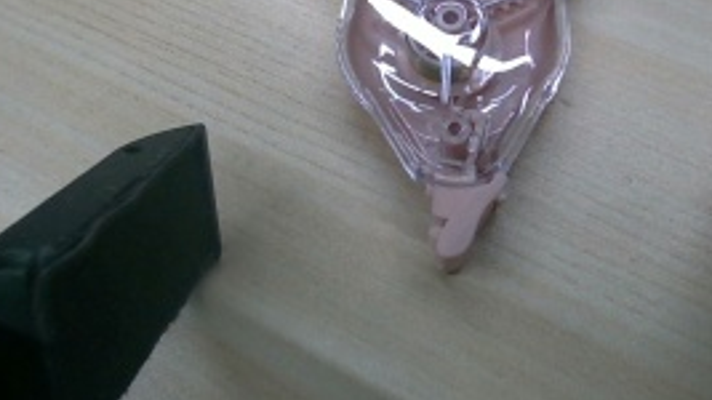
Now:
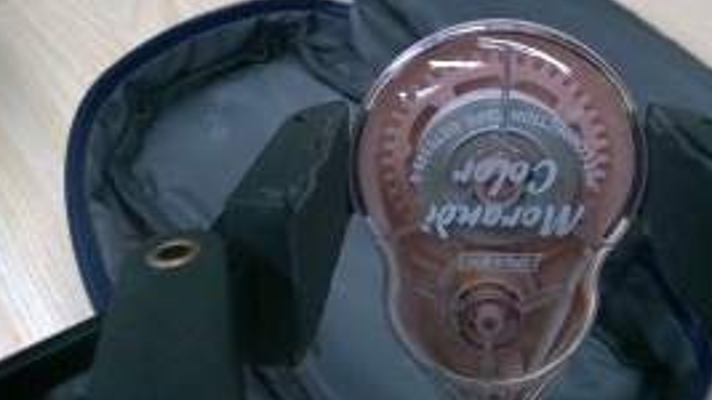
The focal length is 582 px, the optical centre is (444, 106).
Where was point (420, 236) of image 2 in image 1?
moved
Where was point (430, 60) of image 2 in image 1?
moved
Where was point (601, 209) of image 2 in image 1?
moved
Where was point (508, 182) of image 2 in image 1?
moved
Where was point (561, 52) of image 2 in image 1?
moved
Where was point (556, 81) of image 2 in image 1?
moved
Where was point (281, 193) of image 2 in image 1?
on the gripper
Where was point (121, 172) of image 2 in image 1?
out of view
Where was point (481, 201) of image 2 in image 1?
moved
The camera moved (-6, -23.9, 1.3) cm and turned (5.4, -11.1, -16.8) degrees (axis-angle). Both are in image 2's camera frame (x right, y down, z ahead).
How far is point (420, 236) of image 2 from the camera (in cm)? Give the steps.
In image 1: it moved, so can't triangulate
Estimated depth ≈ 8.7 cm
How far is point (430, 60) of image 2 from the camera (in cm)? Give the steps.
In image 1: it moved, so can't triangulate
Estimated depth ≈ 9.2 cm
